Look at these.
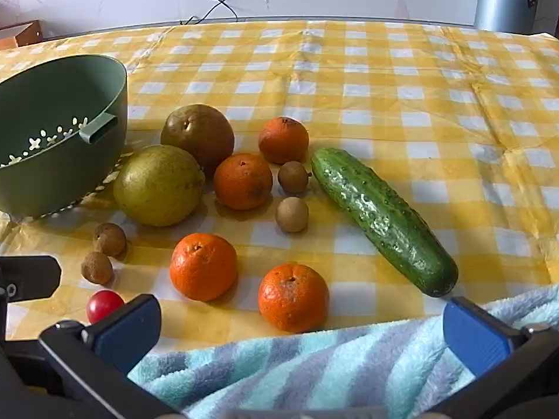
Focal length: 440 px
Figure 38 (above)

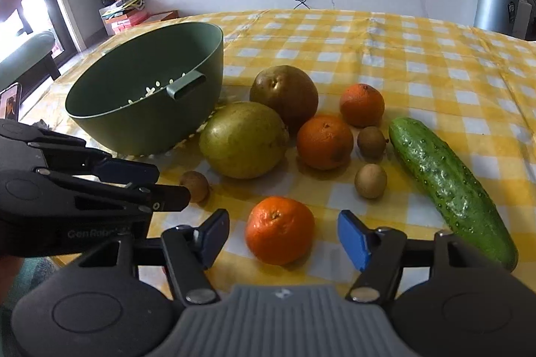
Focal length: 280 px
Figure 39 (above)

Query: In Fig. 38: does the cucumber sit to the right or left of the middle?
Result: right
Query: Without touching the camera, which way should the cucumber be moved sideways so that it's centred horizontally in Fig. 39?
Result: left
